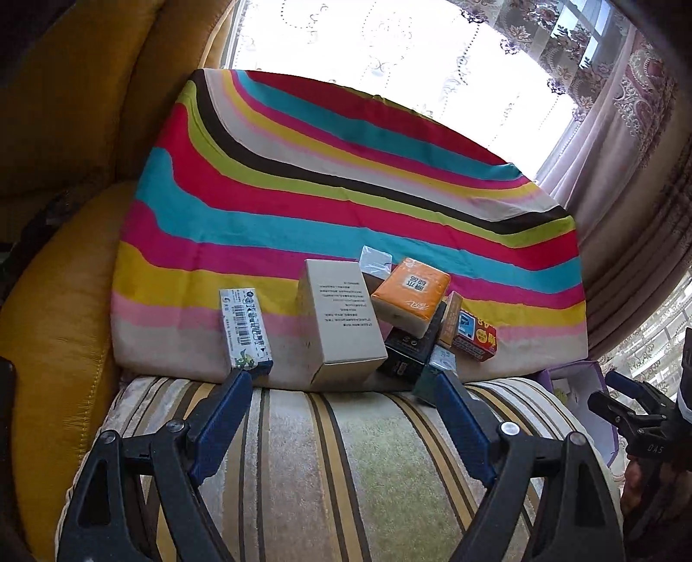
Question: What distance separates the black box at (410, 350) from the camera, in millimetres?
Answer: 205 mm

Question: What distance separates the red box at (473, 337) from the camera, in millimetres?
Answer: 256 mm

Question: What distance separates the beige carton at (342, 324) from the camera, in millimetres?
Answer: 190 mm

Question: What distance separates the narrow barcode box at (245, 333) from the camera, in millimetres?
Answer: 189 mm

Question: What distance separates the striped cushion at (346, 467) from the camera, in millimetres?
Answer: 122 mm

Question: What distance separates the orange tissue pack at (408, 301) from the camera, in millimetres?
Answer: 205 mm

